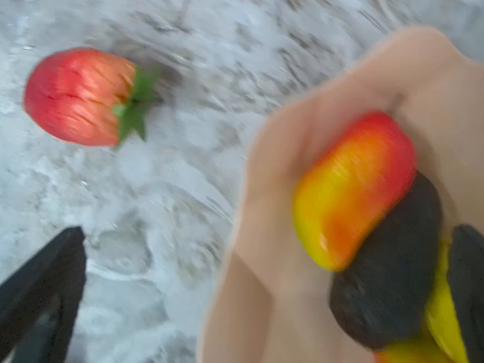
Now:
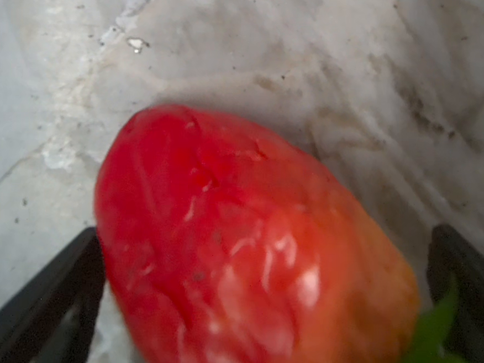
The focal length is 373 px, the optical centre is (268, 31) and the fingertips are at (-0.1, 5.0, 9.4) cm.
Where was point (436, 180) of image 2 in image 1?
[176, 51]
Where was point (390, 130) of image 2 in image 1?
[148, 39]
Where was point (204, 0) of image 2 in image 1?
[50, 20]
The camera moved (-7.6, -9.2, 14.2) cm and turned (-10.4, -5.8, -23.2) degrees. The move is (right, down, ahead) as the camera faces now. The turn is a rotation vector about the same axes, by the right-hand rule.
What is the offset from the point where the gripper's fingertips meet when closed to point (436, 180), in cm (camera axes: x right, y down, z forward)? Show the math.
Same point in image 1: (176, 51)
Lens distortion: small
Corrected for the turn = (176, 51) rotated by (10.4, 5.8, 23.2) degrees = (226, -45)
Parallax in y = -45 − 180 = -225 px
Pixels from centre = -45 − 31 = -76 px
Depth = (focal length × move down − pixels from centre × move ahead) ÷ parallax = (373 × (-9.2) − (-76) × 14.2) ÷ (-225) = (-3431.6 − (-1079.2)) ÷ (-225) = -2352.4 ÷ (-225) = 10.5 cm
Right of the camera ≈ 4.7 cm
Down from the camera ≈ 3.9 cm
From the fingertips = (right, down, depth) − fingertips = (4.7, 3.9, 10.5) − (-0.1, 5.0, 9.4) = (4.8, -1.1, 1.1) cm
Would the fingertips close on that exact spot? maybe
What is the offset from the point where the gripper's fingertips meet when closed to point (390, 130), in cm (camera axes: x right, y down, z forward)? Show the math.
Same point in image 1: (148, 39)
Lens distortion: small
Corrected for the turn = (148, 39) rotated by (10.4, 5.8, 23.2) degrees = (205, -67)
Parallax in y = -67 − 130 = -197 px
Pixels from centre = -67 − 31 = -98 px
Depth = (focal length × move down − pixels from centre × move ahead) ÷ parallax = (373 × (-9.2) − (-98) × 14.2) ÷ (-197) = (-3431.6 − (-1391.6)) ÷ (-197) = -2040 ÷ (-197) = 10.4 cm
Right of the camera ≈ 3.4 cm
Down from the camera ≈ 2.6 cm
From the fingertips = (right, down, depth) − fingertips = (3.4, 2.6, 10.4) − (-0.1, 5.0, 9.4) = (3.5, -2.4, 1.0) cm
Would the fingertips close on that exact spot? no
